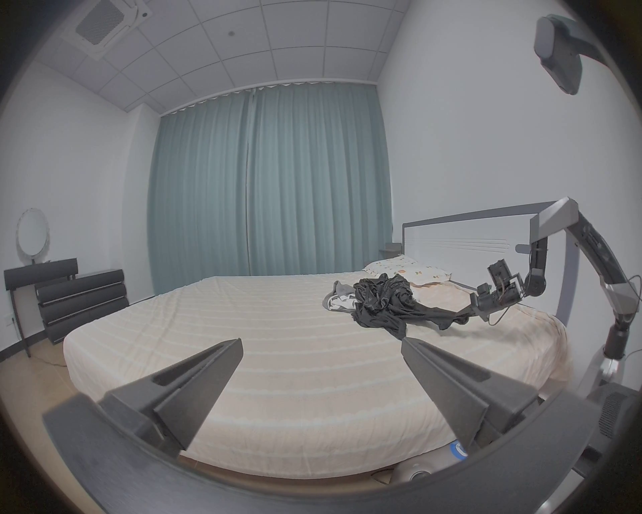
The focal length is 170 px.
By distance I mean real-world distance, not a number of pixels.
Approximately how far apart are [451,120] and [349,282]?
1.36 metres

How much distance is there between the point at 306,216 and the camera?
1920 mm

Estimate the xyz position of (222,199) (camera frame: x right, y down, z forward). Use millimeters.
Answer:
(-1165, -676, 1863)

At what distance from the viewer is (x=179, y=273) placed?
6.370 feet

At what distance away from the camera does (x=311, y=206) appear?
191.0 cm

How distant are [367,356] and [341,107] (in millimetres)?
2583

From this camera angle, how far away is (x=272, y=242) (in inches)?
76.31

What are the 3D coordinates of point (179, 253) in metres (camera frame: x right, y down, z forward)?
(-1.859, -0.035, 1.912)

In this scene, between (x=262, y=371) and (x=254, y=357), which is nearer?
(x=262, y=371)

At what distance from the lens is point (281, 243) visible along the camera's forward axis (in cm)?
194.1

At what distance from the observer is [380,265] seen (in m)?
1.41

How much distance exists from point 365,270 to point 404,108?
5.553 ft

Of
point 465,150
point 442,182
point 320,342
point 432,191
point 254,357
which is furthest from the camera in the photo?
point 432,191

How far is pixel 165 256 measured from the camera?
1.91 m

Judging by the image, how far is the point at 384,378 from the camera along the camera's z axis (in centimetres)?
34.3

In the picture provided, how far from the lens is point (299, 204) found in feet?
6.25

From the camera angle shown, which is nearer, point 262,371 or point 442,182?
point 262,371

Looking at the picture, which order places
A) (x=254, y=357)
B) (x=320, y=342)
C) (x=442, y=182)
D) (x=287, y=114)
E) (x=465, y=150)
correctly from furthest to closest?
(x=287, y=114)
(x=442, y=182)
(x=465, y=150)
(x=320, y=342)
(x=254, y=357)

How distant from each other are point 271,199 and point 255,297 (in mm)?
1280

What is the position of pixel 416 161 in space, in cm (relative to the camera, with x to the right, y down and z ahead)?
(85.7, -84.2, 129.6)

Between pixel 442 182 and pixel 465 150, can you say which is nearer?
pixel 465 150

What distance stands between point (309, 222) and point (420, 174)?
122.5 cm

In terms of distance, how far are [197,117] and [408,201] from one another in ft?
9.80
